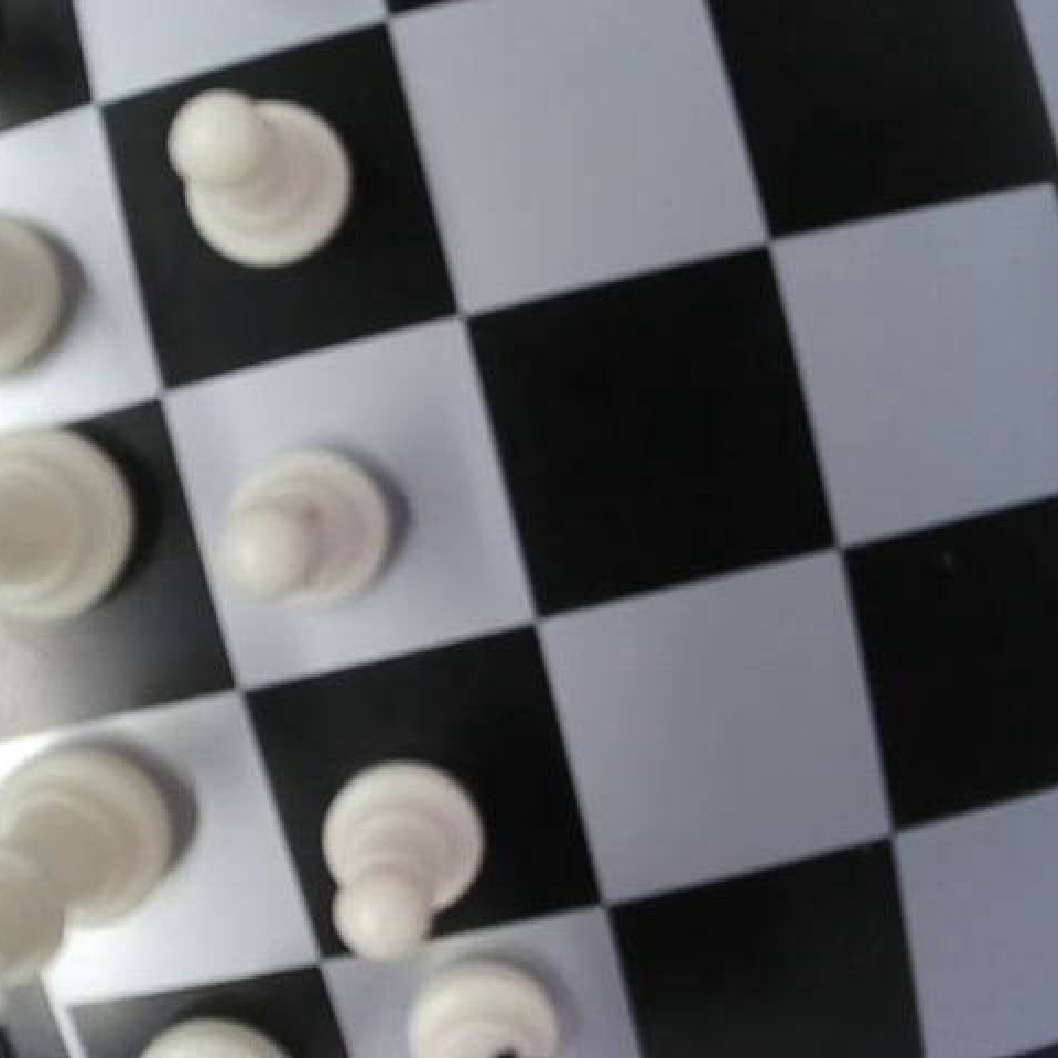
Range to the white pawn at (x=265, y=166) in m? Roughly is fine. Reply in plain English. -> About 0.09 meters.
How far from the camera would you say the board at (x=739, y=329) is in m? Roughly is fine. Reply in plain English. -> Approximately 0.11 meters.
